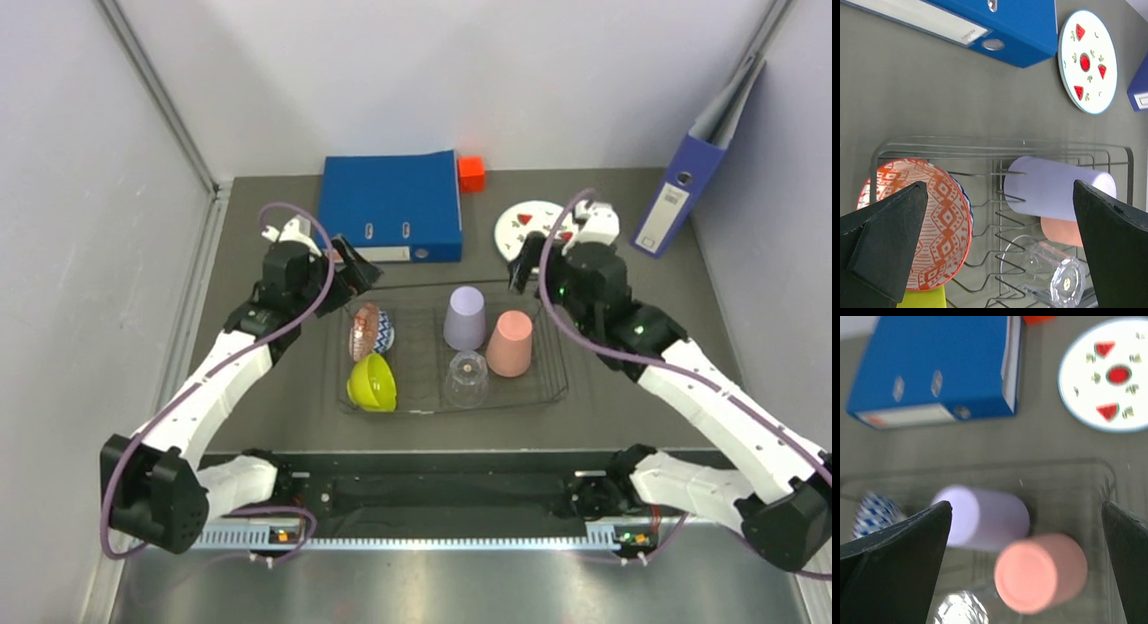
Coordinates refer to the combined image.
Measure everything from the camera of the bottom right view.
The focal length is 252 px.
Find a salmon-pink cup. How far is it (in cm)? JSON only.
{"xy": [1043, 573], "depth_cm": 22.0}
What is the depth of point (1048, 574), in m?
0.219
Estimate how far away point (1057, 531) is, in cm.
37.7
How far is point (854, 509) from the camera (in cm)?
49.7
